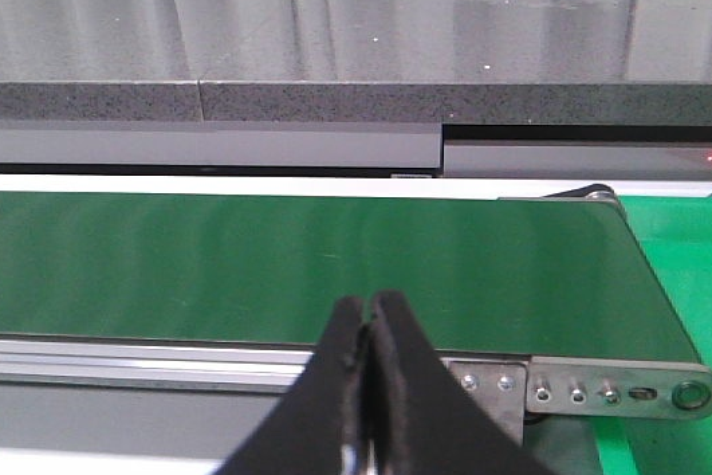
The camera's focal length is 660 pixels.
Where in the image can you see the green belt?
(272, 267)
